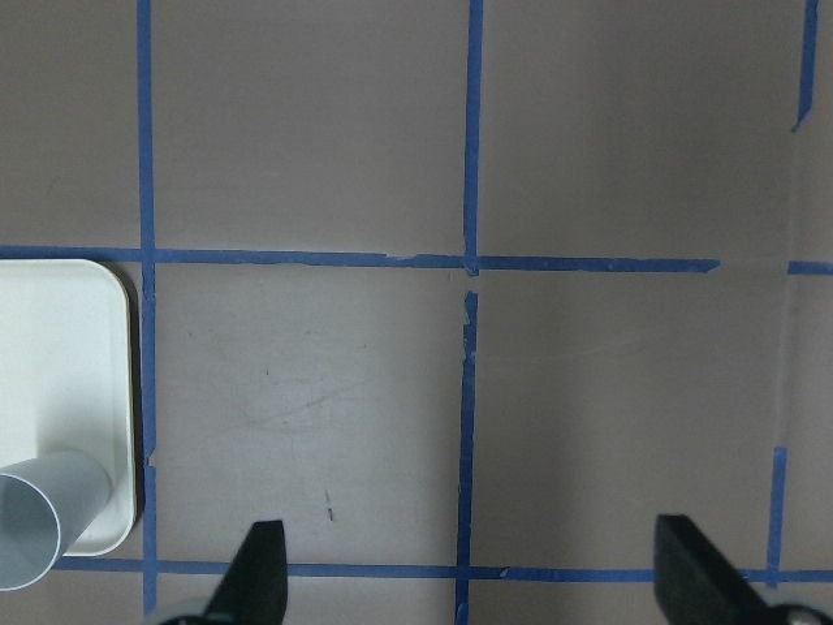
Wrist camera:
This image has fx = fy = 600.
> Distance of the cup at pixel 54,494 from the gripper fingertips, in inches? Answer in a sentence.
The straight-line distance between the gripper tips and the cup at pixel 54,494 is 13.4 inches.
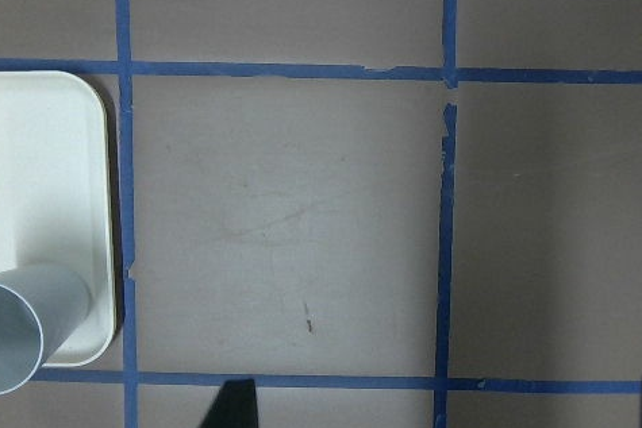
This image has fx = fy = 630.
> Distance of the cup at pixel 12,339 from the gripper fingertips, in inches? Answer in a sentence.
The straight-line distance between the gripper tips and the cup at pixel 12,339 is 16.7 inches.
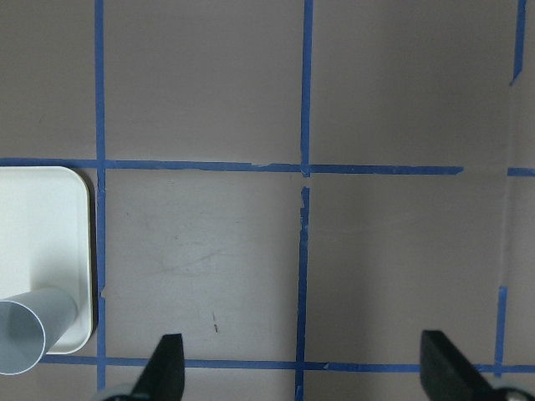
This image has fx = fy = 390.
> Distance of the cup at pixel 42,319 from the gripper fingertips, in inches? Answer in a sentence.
The straight-line distance between the gripper tips and the cup at pixel 42,319 is 13.3 inches.
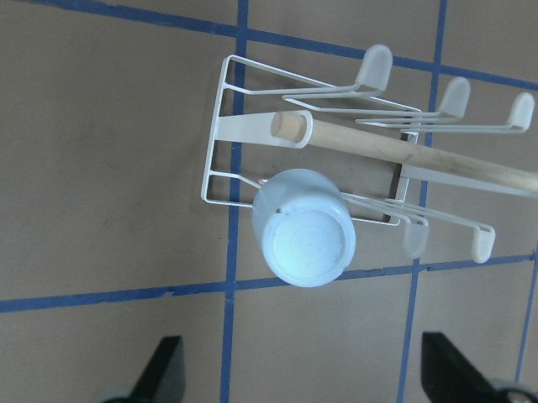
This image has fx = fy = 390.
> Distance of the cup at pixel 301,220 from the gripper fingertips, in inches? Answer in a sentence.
The straight-line distance between the gripper tips and the cup at pixel 301,220 is 3.3 inches.
